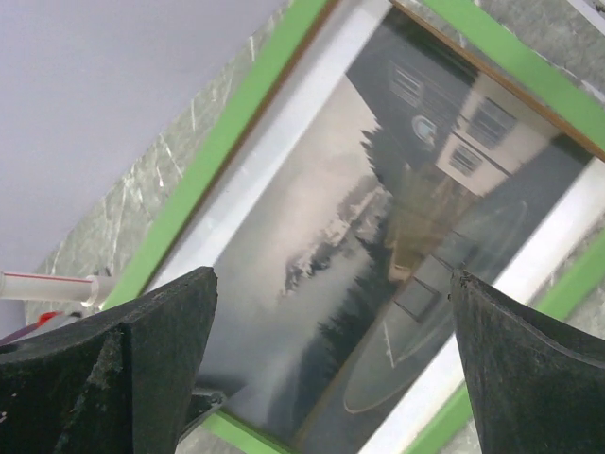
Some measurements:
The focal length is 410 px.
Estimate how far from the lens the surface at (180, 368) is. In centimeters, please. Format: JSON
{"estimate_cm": 12.1}
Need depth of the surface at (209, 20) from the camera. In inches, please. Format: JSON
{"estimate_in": 24.4}
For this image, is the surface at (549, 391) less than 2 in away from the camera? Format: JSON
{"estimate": false}
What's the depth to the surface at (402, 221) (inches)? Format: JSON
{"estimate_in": 14.2}
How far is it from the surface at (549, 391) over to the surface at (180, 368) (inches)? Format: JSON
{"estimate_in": 3.8}
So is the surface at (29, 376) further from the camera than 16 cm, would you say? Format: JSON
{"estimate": false}
